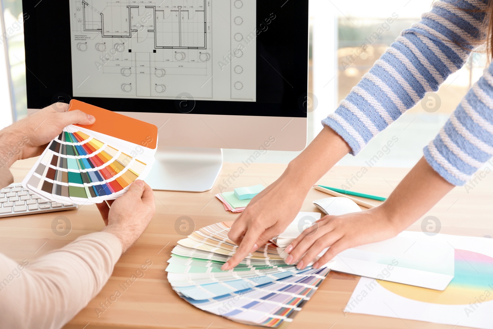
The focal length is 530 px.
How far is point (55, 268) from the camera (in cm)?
64.2
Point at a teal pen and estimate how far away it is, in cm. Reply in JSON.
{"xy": [355, 193], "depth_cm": 93.2}
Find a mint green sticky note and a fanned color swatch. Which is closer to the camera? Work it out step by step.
Mint green sticky note: pixel (248, 192), depth ~ 91.2 cm
Fanned color swatch: pixel (94, 158), depth ~ 81.0 cm
Depths: 81.0 < 91.2
Answer: fanned color swatch
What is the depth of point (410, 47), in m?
0.778
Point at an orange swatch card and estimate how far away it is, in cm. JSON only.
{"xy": [118, 125], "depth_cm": 82.7}
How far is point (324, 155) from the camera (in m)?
0.748
